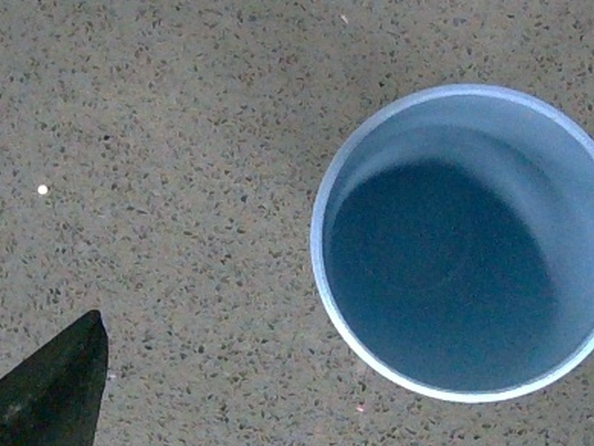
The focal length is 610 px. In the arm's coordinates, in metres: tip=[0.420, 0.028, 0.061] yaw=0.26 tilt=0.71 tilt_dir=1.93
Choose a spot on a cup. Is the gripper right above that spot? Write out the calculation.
Cup: pixel (472, 237)
Spot straight below the gripper: (344, 327)
Offset right in the image ≈ 0.053 m
Offset up in the image ≈ 0.036 m
Image right, in the arm's axes = (cos(yaw), sin(yaw)) = (cos(0.26), sin(0.26)) = (0.966, 0.257)
Image up, in the arm's axes = (-sin(yaw), cos(yaw)) = (-0.257, 0.966)
Move = offset right × image right + offset up × image up = 0.053 × (0.966, 0.257) + 0.036 × (-0.257, 0.966) = (0.042, 0.048) m
Target = tip + move = (0.420, 0.028) + (0.042, 0.048) = (0.462, 0.076) m
Distance to move = √(0.042² + 0.048²) = 0.064 m
Lined up (within 0.02 m)? 0.064 ≥ 0.02, so no
